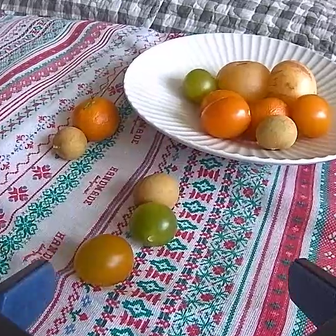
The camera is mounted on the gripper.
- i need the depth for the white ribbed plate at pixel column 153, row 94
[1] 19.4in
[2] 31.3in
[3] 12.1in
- 3
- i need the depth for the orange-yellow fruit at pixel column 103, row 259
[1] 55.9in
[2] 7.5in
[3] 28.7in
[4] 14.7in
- 2
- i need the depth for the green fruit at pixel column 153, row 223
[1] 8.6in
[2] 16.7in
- 1
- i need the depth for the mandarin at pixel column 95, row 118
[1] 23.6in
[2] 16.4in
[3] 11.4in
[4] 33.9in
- 3
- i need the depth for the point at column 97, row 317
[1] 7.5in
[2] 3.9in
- 1
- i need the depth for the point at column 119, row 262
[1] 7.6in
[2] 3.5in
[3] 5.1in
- 1
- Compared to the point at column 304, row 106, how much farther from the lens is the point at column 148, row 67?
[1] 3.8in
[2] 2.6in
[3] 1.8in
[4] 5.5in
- 2
